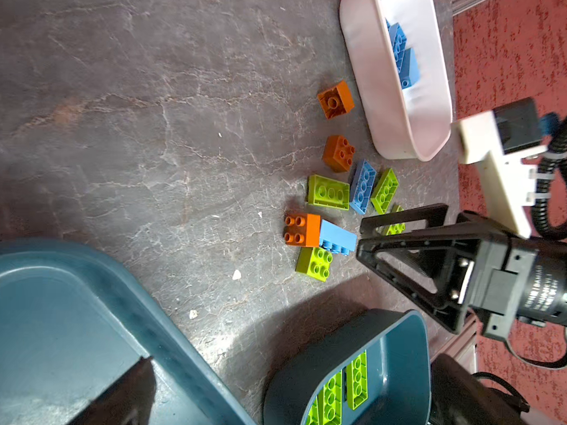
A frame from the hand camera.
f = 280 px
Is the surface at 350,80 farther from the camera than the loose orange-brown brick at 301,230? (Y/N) Y
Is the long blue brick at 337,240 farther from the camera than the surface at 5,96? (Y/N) Y
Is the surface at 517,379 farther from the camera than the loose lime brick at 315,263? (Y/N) Y
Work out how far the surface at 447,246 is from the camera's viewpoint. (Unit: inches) 7.1 in, roughly.
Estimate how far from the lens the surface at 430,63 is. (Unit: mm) About 437 mm.
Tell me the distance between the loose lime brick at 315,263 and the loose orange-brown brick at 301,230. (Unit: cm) I'd say 4.3 cm.
